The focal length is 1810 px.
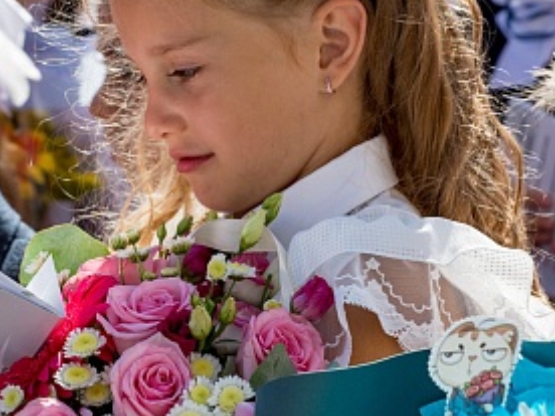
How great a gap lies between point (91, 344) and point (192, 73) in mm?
456

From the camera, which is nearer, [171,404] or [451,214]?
[171,404]

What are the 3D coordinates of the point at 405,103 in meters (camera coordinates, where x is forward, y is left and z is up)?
(2.63, -0.18, 0.15)

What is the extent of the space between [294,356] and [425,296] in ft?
0.78

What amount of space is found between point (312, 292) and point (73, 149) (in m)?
1.76

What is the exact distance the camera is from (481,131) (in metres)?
2.73

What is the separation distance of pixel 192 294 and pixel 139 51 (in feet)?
1.36

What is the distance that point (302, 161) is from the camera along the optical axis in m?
2.57

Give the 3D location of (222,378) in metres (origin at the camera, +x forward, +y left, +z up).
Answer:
(2.23, 0.07, -0.21)

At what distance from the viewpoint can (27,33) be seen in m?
4.25

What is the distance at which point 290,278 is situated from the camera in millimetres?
2369

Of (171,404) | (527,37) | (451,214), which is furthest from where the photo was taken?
(527,37)

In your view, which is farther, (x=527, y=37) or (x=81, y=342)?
(x=527, y=37)

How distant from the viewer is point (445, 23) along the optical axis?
2736 mm

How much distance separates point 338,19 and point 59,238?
19.8 inches

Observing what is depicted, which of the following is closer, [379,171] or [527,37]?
[379,171]

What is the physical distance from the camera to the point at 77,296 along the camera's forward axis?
241cm

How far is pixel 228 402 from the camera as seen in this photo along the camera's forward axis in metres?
2.18

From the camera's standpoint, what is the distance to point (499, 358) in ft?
6.25

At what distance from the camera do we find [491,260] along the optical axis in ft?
7.86

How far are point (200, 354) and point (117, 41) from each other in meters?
0.86

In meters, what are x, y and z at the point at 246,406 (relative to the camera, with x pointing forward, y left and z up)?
(2.19, 0.04, -0.24)

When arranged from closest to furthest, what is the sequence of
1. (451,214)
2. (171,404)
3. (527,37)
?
(171,404), (451,214), (527,37)
